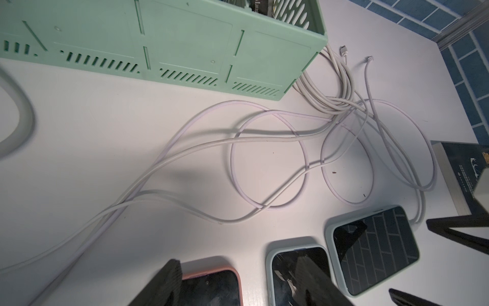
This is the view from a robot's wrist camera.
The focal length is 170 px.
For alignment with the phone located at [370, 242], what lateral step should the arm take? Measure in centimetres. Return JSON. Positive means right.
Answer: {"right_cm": 16.9}
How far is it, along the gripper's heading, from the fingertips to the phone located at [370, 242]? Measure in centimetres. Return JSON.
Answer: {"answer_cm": 8.9}
